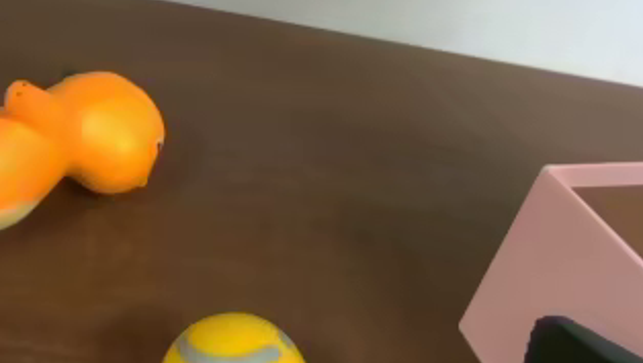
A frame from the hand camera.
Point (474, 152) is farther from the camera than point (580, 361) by 16.3 in.
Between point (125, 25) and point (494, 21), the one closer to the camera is point (125, 25).
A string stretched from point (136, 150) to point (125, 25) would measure 9.4 in.
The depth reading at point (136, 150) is 13.4 in.
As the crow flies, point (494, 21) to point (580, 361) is 23.1 in.
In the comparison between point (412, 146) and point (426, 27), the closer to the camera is point (412, 146).
